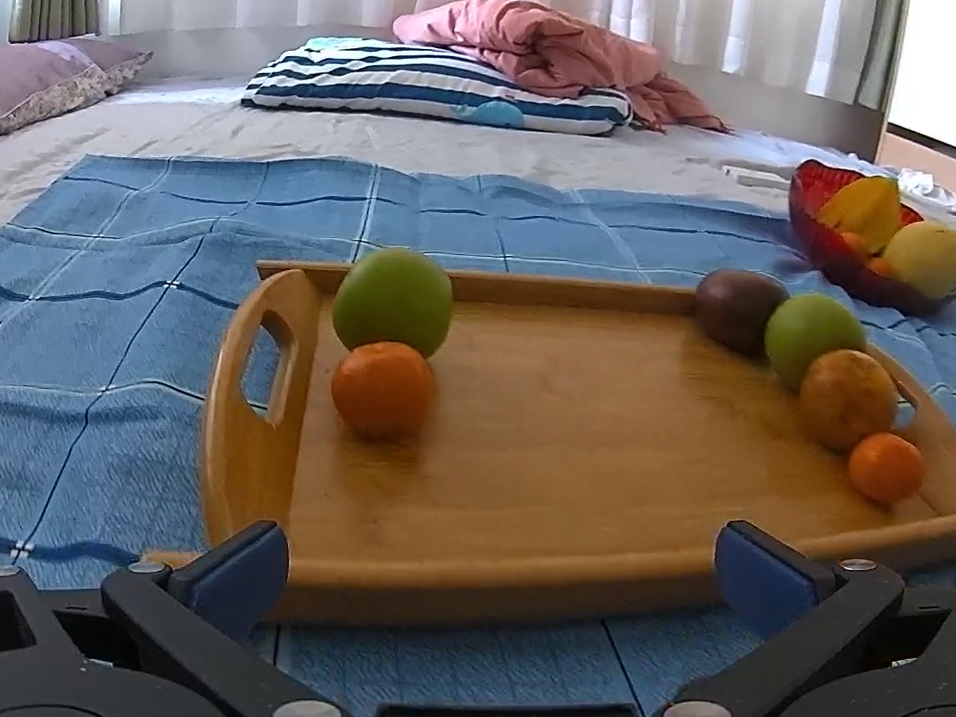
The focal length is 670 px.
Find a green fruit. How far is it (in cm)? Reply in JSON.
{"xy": [392, 294], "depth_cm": 30.7}
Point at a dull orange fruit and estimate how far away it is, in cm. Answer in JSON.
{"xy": [383, 383], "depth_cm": 26.6}
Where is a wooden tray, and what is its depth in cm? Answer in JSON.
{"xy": [590, 443], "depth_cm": 30.1}
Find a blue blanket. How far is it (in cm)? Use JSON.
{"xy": [20, 416], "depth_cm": 25.8}
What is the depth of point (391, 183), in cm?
62.5
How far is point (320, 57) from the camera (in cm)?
116.9
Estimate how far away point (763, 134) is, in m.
1.599
